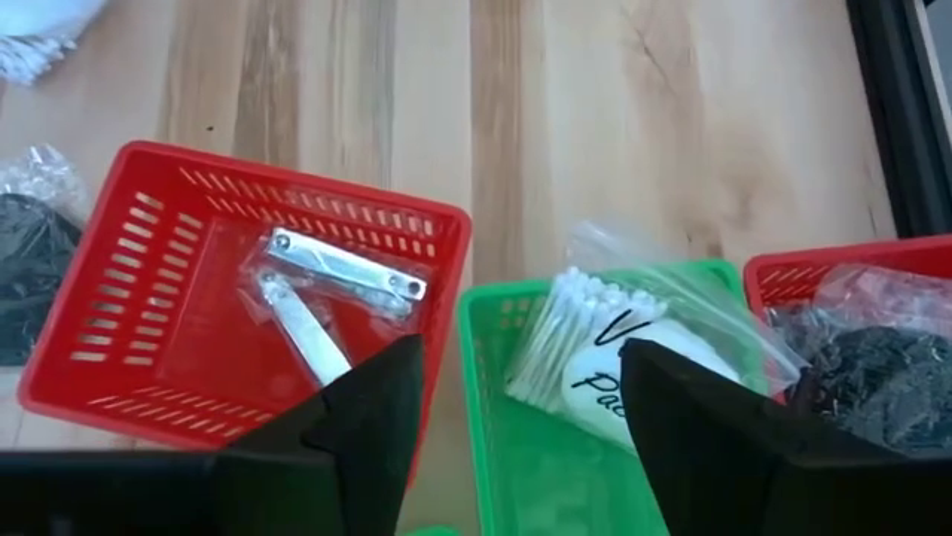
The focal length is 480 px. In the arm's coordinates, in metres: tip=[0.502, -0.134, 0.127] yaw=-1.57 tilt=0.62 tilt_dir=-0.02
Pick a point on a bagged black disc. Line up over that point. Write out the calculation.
Bagged black disc: pixel (870, 365)
Spot straight below the gripper: (494, 378)
Error right in the picture ≈ 0.154 m
Error up in the picture ≈ 0.004 m
Picture right, in the arm's axes = (cos(yaw), sin(yaw)) = (cos(-1.57), sin(-1.57)) = (0.001, -1.000)
Picture up, in the arm's axes = (-sin(yaw), cos(yaw)) = (1.000, 0.001)
Move = error right × picture right + error up × picture up = 0.154 × (0.001, -1.000) + 0.004 × (1.000, 0.001) = (0.004, -0.154) m
Target = tip + move = (0.502, -0.134) + (0.004, -0.154) = (0.506, -0.288) m
Distance to move = √(0.004² + (-0.154)²) = 0.154 m
Already lined up (within 0.02 m)? 0.154 ≥ 0.02, so no
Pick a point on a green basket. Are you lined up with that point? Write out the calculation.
Green basket: pixel (499, 335)
Spot straight below the gripper: (494, 378)
Error right in the picture ≈ 0.001 m
Error up in the picture ≈ 0.018 m
Picture right, in the arm's axes = (cos(yaw), sin(yaw)) = (cos(-1.57), sin(-1.57)) = (0.001, -1.000)
Picture up, in the arm's axes = (-sin(yaw), cos(yaw)) = (1.000, 0.001)
Move = error right × picture right + error up × picture up = 0.001 × (0.001, -1.000) + 0.018 × (1.000, 0.001) = (0.018, -0.001) m
Target = tip + move = (0.502, -0.134) + (0.018, -0.001) = (0.520, -0.135) m
Distance to move = √(0.018² + (-0.001)²) = 0.018 m
Lined up (within 0.02 m)? 0.018 < 0.02, so yes
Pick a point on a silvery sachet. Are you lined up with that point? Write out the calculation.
Silvery sachet: pixel (335, 268)
Spot straight below the gripper: (494, 378)
Error right in the picture ≈ -0.078 m
Error up in the picture ≈ 0.052 m
Picture right, in the arm's axes = (cos(yaw), sin(yaw)) = (cos(-1.57), sin(-1.57)) = (0.001, -1.000)
Picture up, in the arm's axes = (-sin(yaw), cos(yaw)) = (1.000, 0.001)
Move = error right × picture right + error up × picture up = -0.078 × (0.001, -1.000) + 0.052 × (1.000, 0.001) = (0.052, 0.078) m
Target = tip + move = (0.502, -0.134) + (0.052, 0.078) = (0.554, -0.056) m
Distance to move = √(0.052² + 0.078²) = 0.094 m
Lined up (within 0.02 m)? 0.094 ≥ 0.02, so no
